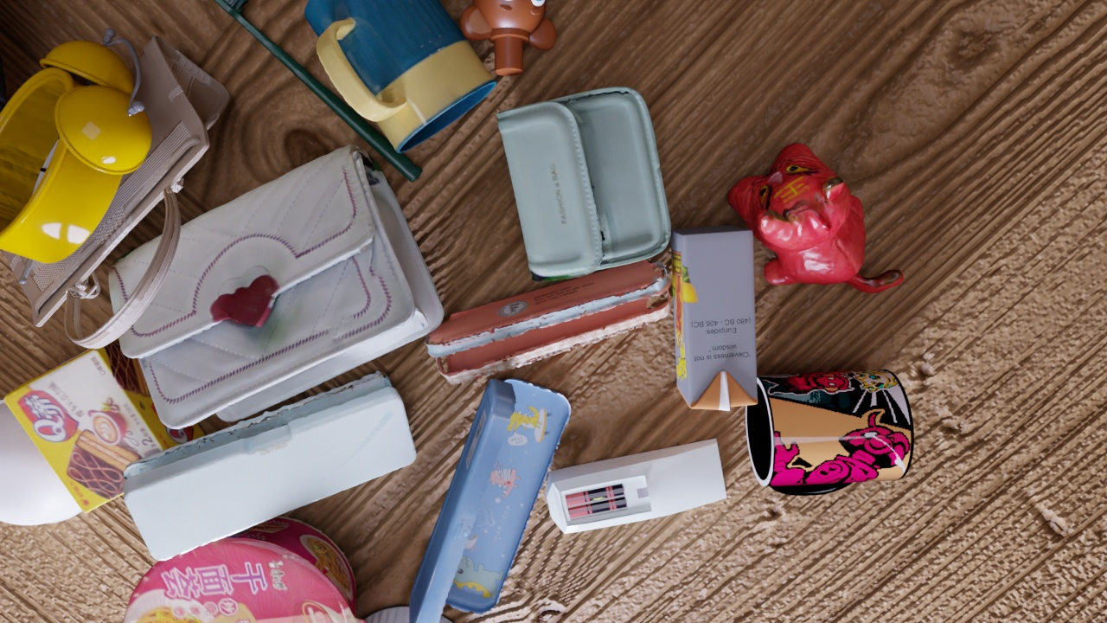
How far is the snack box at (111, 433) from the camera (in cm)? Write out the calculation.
Endpoints: (35, 456), (142, 380)
True size ≈ 9.9 cm
Size in pixels = √((142 − 35)² + (456 − 380)²) = 131 px
Focal length ≈ 790 px
Depth = focal length × true size / size in pixels = 790 × 9.9 / 131 = 59.7 cm
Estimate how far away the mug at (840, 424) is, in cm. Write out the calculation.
Endpoints: (746, 432), (913, 432)
True size ≈ 12.7 cm
Size in pixels = 913 − 746 = 167 px
Depth = focal length × true size / size in pixels = 790 × 12.7 / 167 = 60.1 cm
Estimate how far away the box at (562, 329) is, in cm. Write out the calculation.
Endpoints: (429, 354), (670, 284)
True size ≈ 18.5 cm
Size in pixels = √((670 − 429)² + (354 − 284)²) = 251 px
Depth = focal length × true size / size in pixels = 790 × 18.5 / 251 = 58.2 cm
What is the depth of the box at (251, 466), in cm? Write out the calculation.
Endpoints: (131, 517), (406, 414)
True size ≈ 21.6 cm
Size in pixels = √((406 − 131)² + (517 − 414)²) = 294 px
Depth = focal length × true size / size in pixels = 790 × 21.6 / 294 = 58.0 cm
